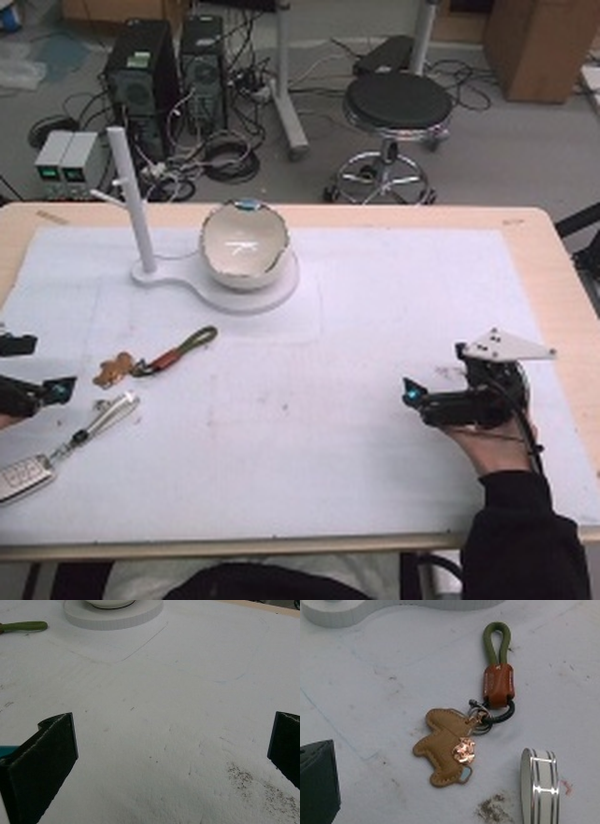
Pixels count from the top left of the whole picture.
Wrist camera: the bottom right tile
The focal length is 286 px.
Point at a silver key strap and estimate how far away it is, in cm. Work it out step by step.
Location: (540, 808)
Opposite edges: (524, 821), (559, 820)
Span in pixels = √((559 − 524)² + (821 − 820)²) = 35 px
True span ≈ 2.0 cm
Distance = focal length × true span ÷ span in pixels = 286 × 2.0 ÷ 35 = 16.3 cm
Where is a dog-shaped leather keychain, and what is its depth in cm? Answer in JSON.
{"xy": [448, 743], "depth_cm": 19.1}
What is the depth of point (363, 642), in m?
0.246
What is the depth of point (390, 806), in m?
0.170
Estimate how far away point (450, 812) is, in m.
0.172
